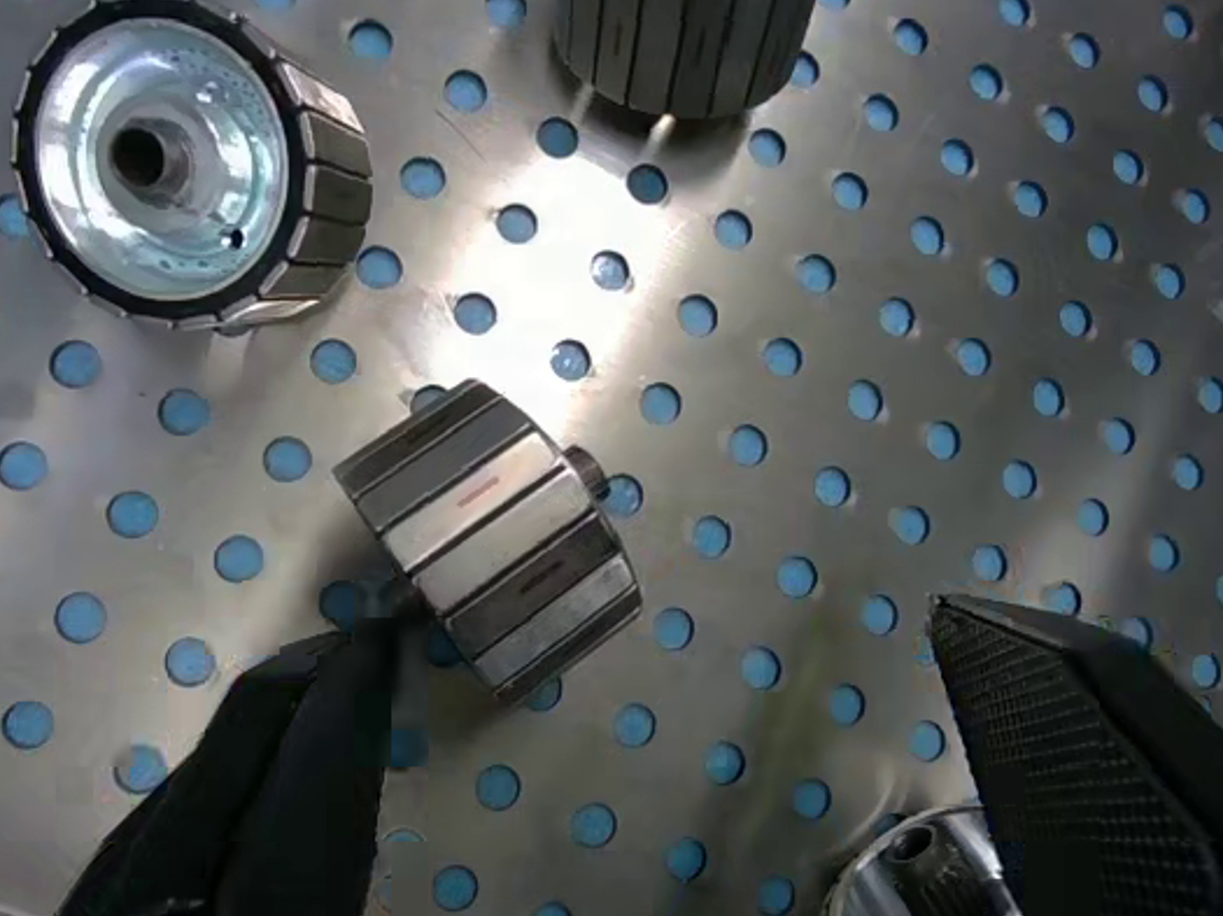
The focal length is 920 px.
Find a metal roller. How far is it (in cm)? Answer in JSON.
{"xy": [488, 516], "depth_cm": 10.6}
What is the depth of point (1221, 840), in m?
0.061
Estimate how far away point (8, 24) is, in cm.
12.1
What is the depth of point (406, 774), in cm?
12.6
